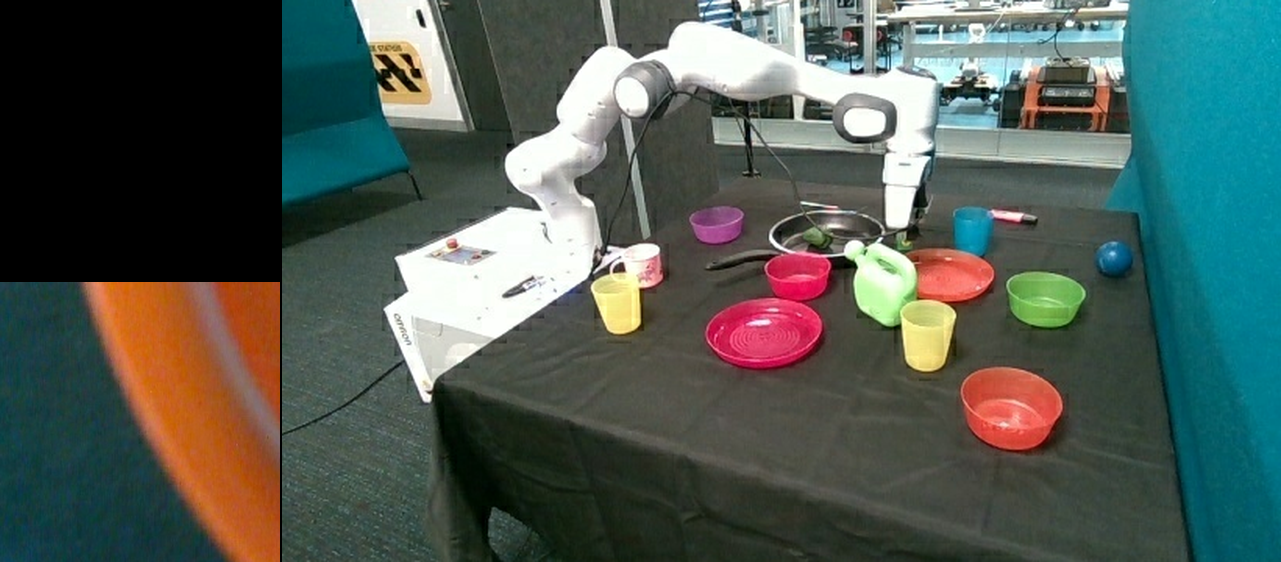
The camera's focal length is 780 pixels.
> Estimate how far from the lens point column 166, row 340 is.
10.4 centimeters.
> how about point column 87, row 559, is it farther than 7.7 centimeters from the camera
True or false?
True.
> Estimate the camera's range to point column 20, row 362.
11.8 centimeters.
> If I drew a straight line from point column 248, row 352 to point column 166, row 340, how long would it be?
1.6 centimeters.
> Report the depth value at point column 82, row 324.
11.7 centimeters.
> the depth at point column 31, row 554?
11.9 centimeters.
